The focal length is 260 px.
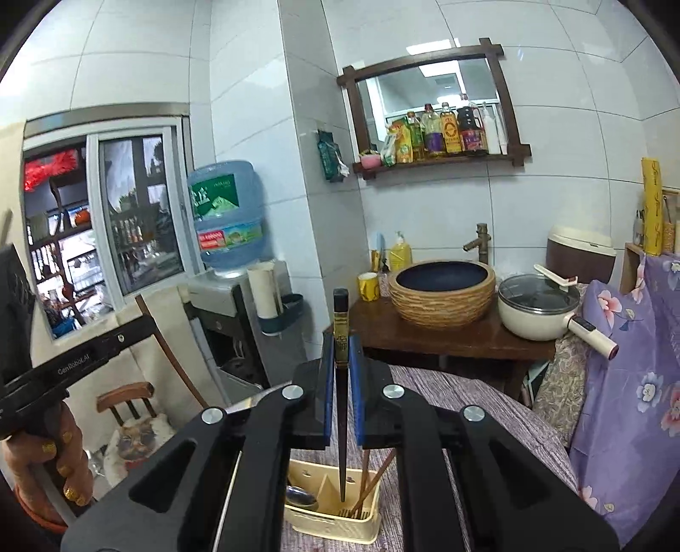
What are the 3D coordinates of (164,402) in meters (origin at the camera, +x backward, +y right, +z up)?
(-0.802, -0.720, -0.527)

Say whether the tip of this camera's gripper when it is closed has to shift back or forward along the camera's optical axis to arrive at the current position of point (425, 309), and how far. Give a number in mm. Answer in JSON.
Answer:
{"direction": "forward", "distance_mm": 617}

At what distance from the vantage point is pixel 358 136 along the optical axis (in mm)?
1075

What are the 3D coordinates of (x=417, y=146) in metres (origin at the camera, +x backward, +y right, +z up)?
(-0.916, 0.308, 0.509)

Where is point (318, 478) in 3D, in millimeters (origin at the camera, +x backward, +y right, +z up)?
(-265, -27, -268)

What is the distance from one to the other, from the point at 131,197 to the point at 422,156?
121.4cm

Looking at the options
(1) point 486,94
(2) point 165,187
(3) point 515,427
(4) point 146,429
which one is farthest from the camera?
(2) point 165,187

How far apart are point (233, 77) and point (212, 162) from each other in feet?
1.38

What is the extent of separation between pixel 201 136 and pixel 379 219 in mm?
934

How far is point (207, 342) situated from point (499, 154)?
140.5 cm

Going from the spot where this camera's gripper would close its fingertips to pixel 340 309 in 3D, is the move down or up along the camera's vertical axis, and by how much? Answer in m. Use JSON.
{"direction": "up", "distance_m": 0.021}

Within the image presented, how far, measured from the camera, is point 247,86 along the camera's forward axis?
0.82m

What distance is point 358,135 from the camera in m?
1.07

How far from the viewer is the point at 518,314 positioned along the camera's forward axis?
0.58 meters

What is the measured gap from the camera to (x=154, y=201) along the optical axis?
35.07 inches

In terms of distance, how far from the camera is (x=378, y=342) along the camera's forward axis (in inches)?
32.31

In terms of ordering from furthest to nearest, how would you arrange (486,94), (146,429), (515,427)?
(486,94) > (146,429) > (515,427)

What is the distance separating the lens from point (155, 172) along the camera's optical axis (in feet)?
2.85

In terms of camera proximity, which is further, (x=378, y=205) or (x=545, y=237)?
(x=378, y=205)

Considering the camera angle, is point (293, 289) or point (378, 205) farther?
point (378, 205)

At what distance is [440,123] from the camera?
83.8 centimetres

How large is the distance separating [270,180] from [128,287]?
2.342ft

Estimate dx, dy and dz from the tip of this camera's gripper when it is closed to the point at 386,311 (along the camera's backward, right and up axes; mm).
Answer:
(-872, 182, -107)

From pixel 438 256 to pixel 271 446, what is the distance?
3.743 feet

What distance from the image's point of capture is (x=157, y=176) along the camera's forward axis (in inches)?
34.67

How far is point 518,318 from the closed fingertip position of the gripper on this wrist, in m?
0.68

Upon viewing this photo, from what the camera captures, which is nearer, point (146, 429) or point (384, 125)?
point (146, 429)
